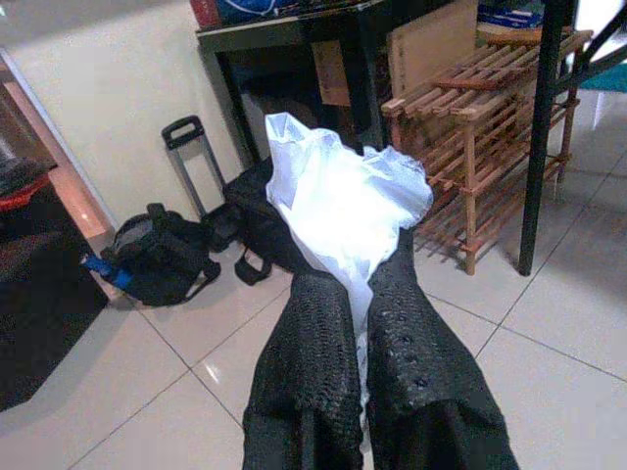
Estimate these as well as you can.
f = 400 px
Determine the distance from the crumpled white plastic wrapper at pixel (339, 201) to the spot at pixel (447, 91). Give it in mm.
roughly 969mm

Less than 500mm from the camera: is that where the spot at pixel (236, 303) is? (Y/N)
N

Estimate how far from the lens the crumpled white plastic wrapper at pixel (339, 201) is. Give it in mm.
Depth: 93mm.

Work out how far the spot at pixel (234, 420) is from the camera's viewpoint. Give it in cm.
It's roughly 84.3cm from the lens.

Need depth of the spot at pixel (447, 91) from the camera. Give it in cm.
Estimated at 95.0cm.

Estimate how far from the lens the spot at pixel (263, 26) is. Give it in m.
Estimated at 1.041m.

